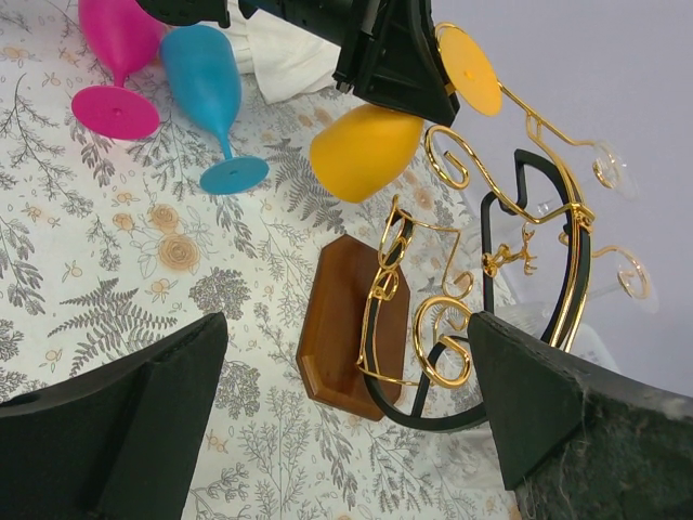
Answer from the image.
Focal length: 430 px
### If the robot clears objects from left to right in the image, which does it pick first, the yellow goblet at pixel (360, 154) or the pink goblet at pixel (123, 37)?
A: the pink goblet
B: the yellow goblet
A

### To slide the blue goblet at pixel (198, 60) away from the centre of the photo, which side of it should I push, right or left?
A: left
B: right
B

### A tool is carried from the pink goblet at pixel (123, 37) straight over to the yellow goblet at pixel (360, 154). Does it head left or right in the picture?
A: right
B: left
A

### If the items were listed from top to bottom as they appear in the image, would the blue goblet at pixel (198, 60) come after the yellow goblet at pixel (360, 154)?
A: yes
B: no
B

